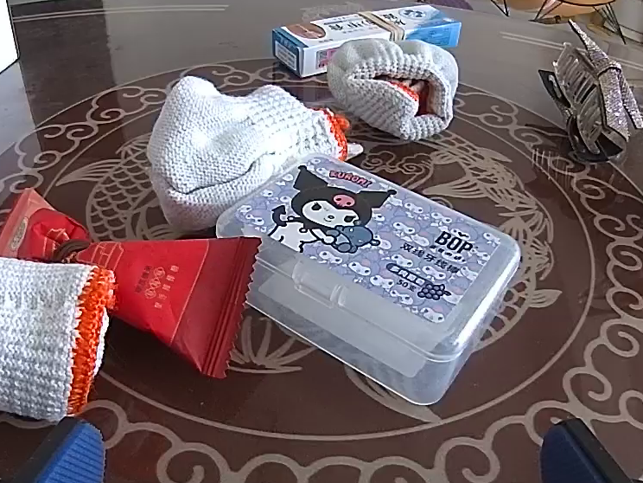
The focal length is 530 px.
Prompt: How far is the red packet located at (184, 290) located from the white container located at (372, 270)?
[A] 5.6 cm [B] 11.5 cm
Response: [A]

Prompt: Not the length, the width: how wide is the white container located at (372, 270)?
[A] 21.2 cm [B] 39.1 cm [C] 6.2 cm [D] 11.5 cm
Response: [C]

